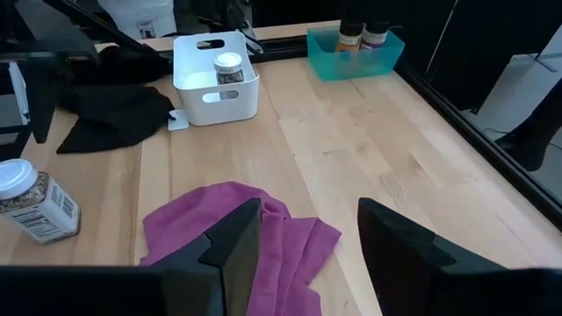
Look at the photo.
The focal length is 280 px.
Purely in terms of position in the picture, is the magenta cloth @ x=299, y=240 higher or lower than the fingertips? lower
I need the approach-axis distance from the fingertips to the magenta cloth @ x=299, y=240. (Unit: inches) 7.0
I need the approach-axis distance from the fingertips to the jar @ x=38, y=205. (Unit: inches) 6.6
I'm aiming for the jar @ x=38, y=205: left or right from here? left
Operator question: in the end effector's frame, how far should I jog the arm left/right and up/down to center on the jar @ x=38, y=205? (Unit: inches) 10.8 left, then 3.8 down
